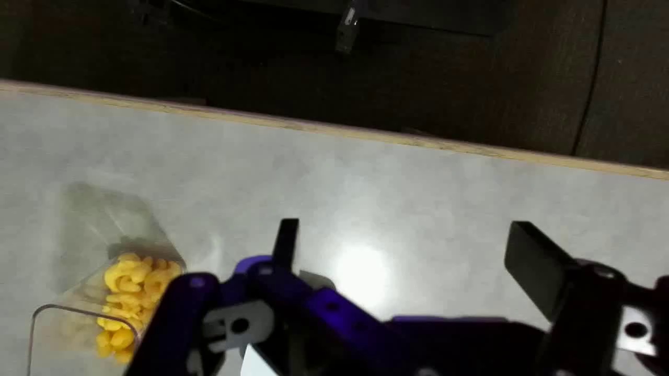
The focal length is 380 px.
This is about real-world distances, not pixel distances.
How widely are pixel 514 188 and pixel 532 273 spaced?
38.6cm

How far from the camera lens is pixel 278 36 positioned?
1.16 metres

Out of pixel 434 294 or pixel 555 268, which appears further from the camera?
pixel 434 294

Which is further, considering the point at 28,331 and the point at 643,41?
the point at 643,41

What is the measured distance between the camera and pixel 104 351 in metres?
0.49

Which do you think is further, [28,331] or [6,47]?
[6,47]

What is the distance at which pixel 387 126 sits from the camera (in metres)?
1.22

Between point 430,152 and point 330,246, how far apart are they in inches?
7.01

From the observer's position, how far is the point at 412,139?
0.46 meters

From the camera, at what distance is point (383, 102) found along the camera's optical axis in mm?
1199

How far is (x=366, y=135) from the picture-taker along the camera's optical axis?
0.47m

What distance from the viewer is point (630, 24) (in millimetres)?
1145

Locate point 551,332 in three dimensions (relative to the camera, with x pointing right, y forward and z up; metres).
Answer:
(0.046, 0.083, -0.031)

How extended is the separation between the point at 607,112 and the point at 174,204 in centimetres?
129.5

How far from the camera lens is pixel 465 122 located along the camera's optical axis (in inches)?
47.61

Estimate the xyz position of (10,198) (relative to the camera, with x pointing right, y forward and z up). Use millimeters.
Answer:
(-415, 489, -11)

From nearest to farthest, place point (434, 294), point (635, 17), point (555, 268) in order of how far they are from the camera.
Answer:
point (555, 268)
point (434, 294)
point (635, 17)

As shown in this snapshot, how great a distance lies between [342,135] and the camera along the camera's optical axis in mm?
473

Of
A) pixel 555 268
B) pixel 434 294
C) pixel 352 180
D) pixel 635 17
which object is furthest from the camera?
pixel 635 17

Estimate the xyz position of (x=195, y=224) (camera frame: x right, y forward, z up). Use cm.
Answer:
(-18.4, 50.1, -4.5)

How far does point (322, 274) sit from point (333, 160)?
158 mm

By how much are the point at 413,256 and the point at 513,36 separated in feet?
3.11

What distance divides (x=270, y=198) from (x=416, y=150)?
0.640ft
